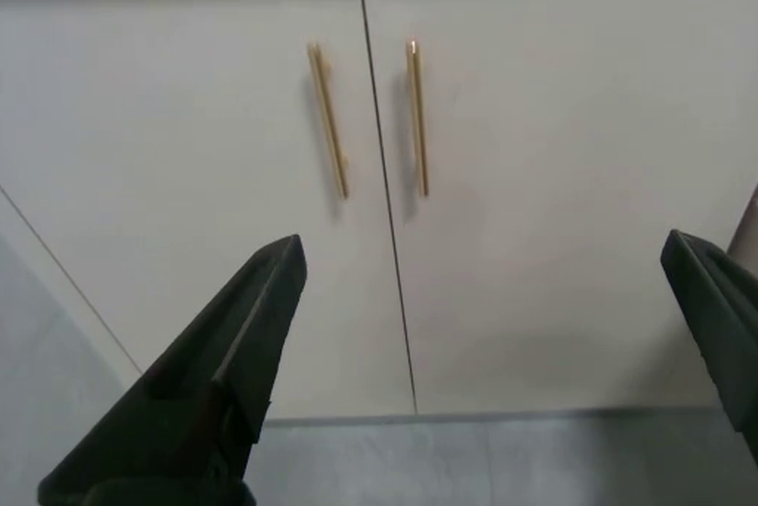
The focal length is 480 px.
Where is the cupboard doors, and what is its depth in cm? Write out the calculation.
Location: (379, 222)
Edge pixels: (21, 216), (385, 203)
Size in pixels = sqrt((385 - 21)^2 + (216 - 203)^2) = 364 px
True size ≈ 37.1 cm
Depth = focal length * true size / size in pixels = 480 * 37.1 / 364 = 48.9 cm
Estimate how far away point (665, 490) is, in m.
0.768
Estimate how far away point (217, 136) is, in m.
0.428
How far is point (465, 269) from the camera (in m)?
0.551
